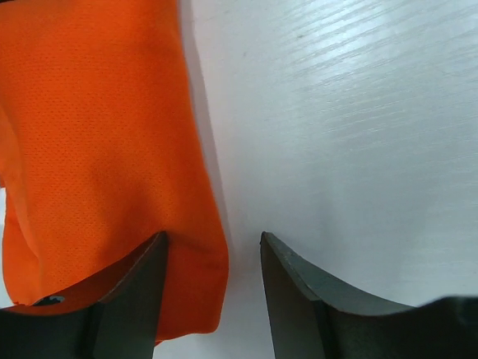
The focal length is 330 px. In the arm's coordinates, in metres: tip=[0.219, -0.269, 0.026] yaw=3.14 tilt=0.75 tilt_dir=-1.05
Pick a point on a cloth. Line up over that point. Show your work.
Cloth: at (71, 103)
Where the gripper would land: (214, 240)
Offset right in the image ≈ -0.048 m
Offset up in the image ≈ 0.061 m
Image right, in the arm's axes = (cos(yaw), sin(yaw)) = (cos(3.14), sin(3.14)) = (-1.000, 0.002)
Image up, in the arm's axes = (-sin(yaw), cos(yaw)) = (-0.002, -1.000)
Move = offset right × image right + offset up × image up = -0.048 × (-1.000, 0.002) + 0.061 × (-0.002, -1.000) = (0.048, -0.061) m
Target = tip + move = (0.219, -0.269) + (0.048, -0.061) = (0.267, -0.330) m
Distance to move = √(0.048² + (-0.061)²) = 0.078 m
Already lined up (within 0.02 m)? 0.078 ≥ 0.02, so no
